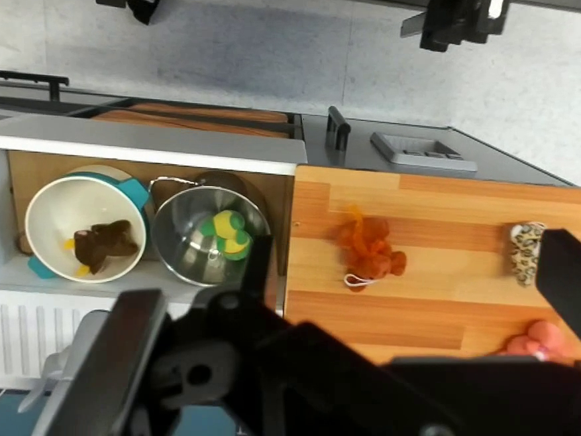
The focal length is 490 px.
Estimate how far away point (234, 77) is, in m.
0.976
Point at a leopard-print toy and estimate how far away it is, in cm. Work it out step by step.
Position in the image: (525, 234)
Endpoints: (517, 279), (530, 222)
Apparent size = √((530 − 517)² + (279 − 222)²) = 58 px
Physical size ≈ 5.9 cm
Depth = focal length × physical size ÷ apparent size = 490 × 5.9 ÷ 58 = 49.8 cm
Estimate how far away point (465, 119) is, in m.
0.986
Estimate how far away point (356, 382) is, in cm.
8.1
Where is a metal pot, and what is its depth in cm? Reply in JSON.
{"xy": [221, 191], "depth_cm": 57.2}
